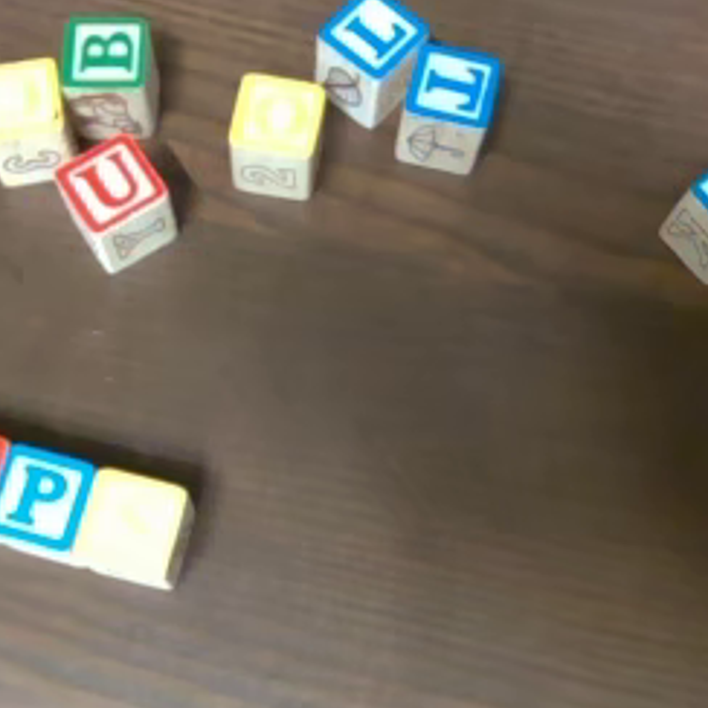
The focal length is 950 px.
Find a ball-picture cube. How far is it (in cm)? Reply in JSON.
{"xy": [448, 117], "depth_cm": 32.6}
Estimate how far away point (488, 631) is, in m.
0.317
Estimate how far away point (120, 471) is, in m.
0.297
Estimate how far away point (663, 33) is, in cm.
37.2
